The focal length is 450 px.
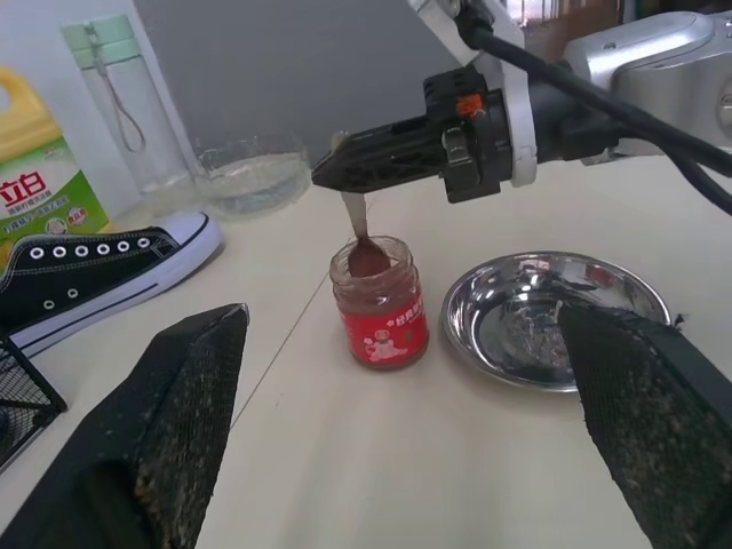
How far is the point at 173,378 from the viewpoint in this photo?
0.066 metres

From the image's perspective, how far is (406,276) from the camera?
0.927ft

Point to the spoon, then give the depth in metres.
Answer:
(356, 228), 0.284 metres

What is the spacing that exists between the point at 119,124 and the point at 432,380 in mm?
474

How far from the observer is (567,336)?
9.9 cm

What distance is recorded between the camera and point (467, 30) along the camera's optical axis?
7.03 inches

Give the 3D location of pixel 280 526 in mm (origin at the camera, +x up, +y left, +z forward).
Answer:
(-131, 45, 238)

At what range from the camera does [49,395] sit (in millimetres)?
334

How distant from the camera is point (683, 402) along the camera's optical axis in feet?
0.203

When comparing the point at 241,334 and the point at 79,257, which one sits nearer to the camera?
the point at 241,334

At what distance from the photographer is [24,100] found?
46.6 centimetres

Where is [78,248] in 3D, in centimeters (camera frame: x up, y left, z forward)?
(3.0, 27.5, 42.8)

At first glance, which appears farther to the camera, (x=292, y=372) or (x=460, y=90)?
(x=292, y=372)

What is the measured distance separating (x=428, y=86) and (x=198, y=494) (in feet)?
0.696

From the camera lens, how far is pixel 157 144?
1.835 ft

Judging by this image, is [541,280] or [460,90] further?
[541,280]

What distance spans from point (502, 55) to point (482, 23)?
2.1 centimetres

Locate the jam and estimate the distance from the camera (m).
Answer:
(380,302), 0.275 m

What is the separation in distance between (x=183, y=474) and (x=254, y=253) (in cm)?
44.8
